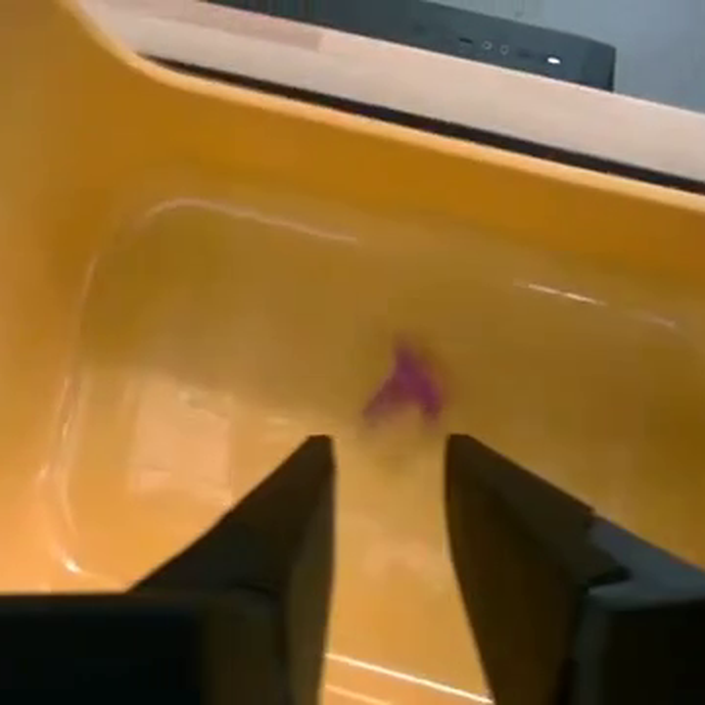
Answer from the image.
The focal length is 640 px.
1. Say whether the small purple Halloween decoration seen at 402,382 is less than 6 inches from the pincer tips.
yes
